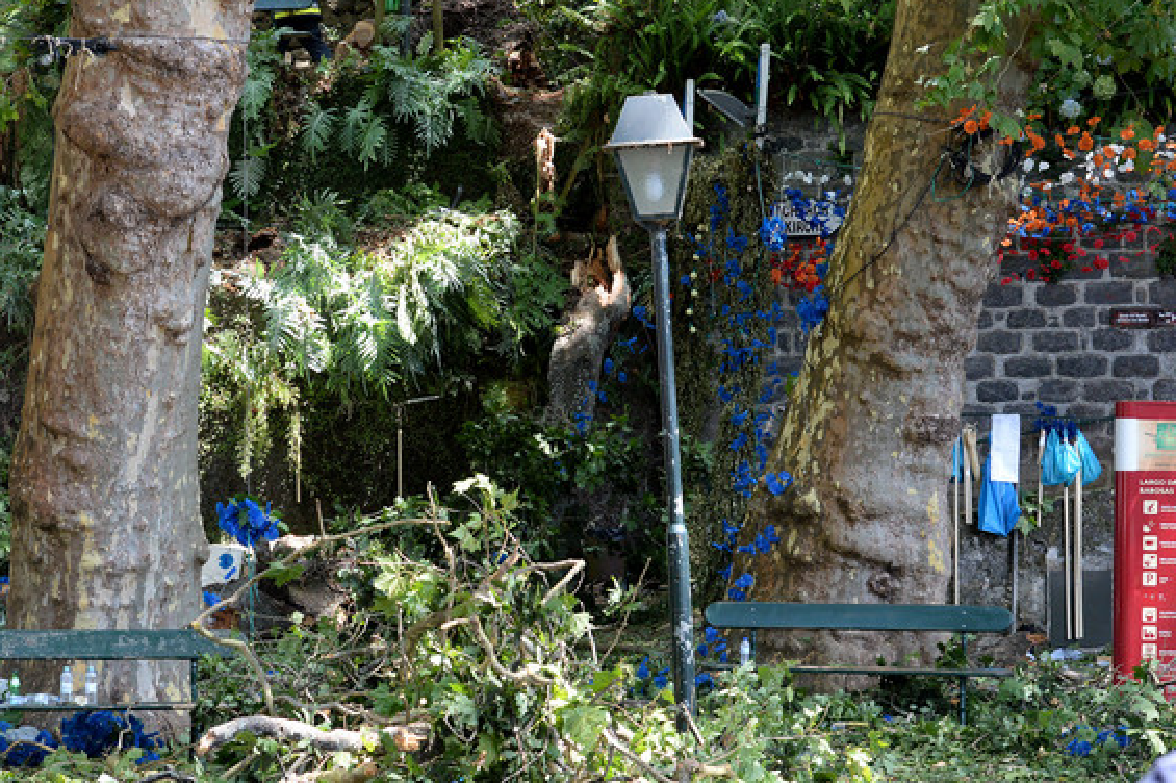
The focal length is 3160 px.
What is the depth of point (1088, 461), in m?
21.89
